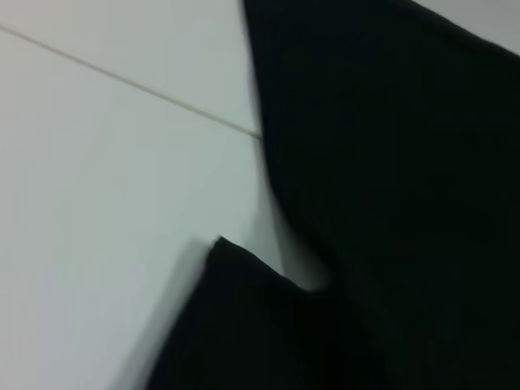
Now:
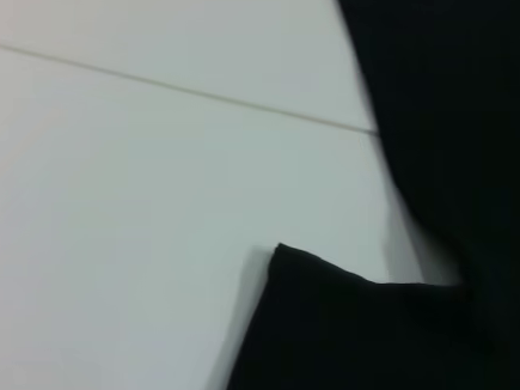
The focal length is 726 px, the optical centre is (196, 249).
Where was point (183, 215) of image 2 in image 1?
[42, 179]
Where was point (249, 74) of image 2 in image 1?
[140, 55]
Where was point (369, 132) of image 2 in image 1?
[254, 134]
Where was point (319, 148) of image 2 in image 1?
[201, 141]
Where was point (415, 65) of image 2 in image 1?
[309, 81]
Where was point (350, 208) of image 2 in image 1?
[223, 204]
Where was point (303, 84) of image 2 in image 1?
[194, 76]
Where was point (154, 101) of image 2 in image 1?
[33, 59]
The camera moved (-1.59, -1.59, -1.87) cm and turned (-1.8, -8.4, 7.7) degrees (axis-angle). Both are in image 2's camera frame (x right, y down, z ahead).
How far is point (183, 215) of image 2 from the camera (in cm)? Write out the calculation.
In image 1: (42, 179)
Lens distortion: small
Corrected for the turn = (42, 179) rotated by (1.8, 8.4, -7.7) degrees = (141, 171)
Shift in y = 171 − 215 = -44 px
Pixels from centre = 171 − 249 = -78 px
Depth = (focal length × move down − pixels from centre × move ahead) ÷ shift = (726 × (-1.59) − (-78) × (-1.87)) ÷ (-44) = (-1154.34 − 145.86) ÷ (-44) = -1300.2 ÷ (-44) = 29.6 cm
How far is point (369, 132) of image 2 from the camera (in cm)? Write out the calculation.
In image 1: (254, 134)
Lens distortion: small
Corrected for the turn = (254, 134) rotated by (1.8, 8.4, -7.7) degrees = (345, 94)
Shift in y = 94 − 132 = -38 px
Pixels from centre = 94 − 249 = -155 px
Depth = (focal length × move down − pixels from centre × move ahead) ÷ shift = (726 × (-1.59) − (-155) × (-1.87)) ÷ (-38) = (-1154.34 − 289.85) ÷ (-38) = -1444.19 ÷ (-38) = 38.0 cm
